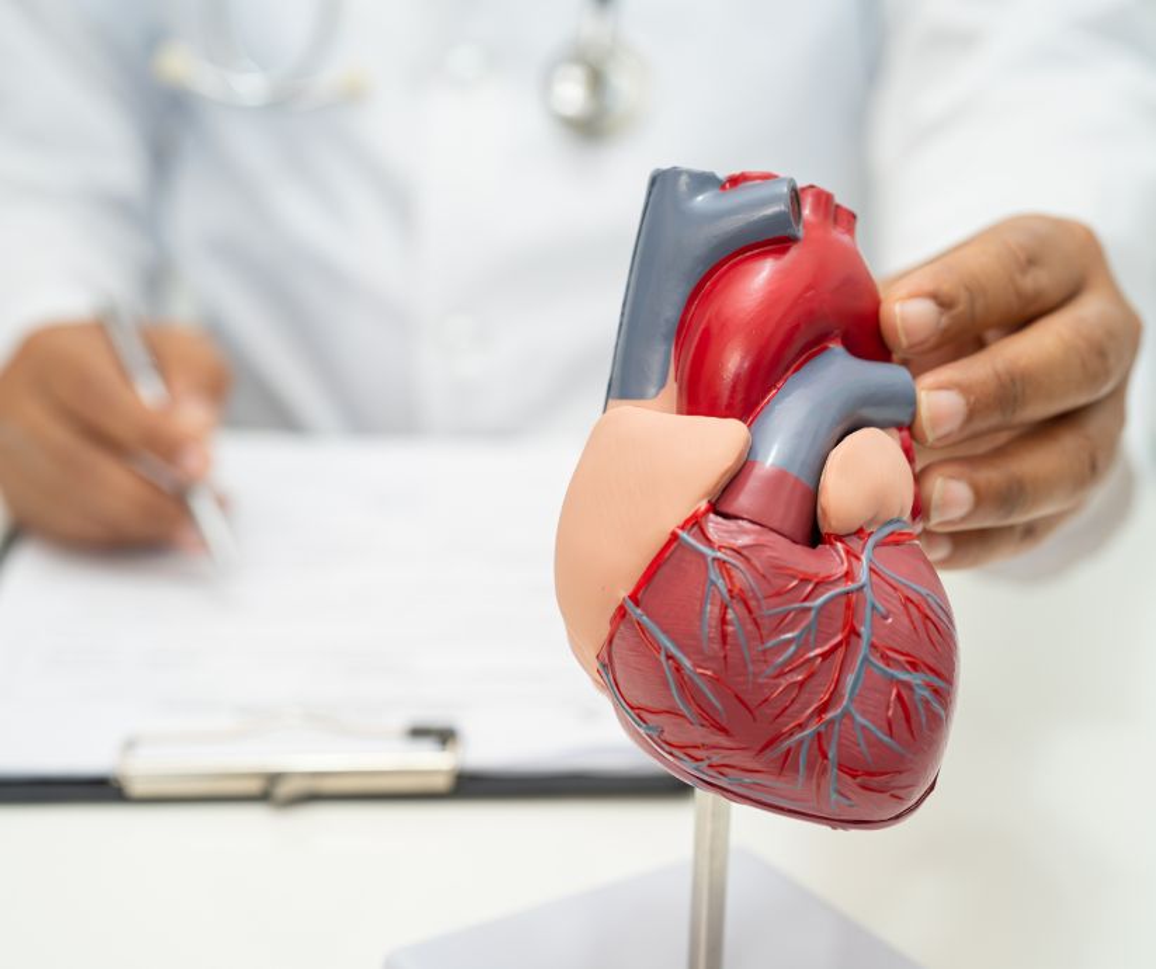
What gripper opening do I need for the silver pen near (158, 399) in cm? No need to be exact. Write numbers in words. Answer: One centimetre.
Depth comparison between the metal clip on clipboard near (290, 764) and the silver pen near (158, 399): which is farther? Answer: The silver pen.
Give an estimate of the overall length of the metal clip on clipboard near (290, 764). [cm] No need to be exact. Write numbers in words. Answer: Ten centimetres.
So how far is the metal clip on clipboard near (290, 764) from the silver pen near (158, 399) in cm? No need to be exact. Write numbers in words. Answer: Twenty-three centimetres.
